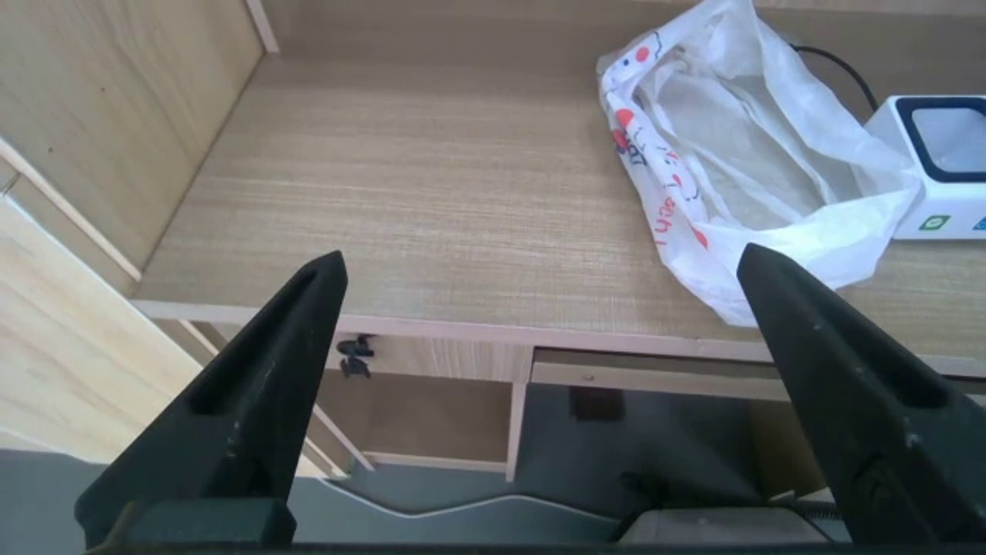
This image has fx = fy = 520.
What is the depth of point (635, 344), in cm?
38.8
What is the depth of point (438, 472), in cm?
100.5
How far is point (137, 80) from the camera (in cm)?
38.9
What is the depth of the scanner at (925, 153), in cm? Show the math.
Actual span ≈ 12.1 cm
Edge pixels: (925, 96), (925, 239)
Span in pixels = 239 - 96 = 143 px
Distance = focal length × actual span / span in pixels = 520 × 12.1 / 143 = 44.0 cm
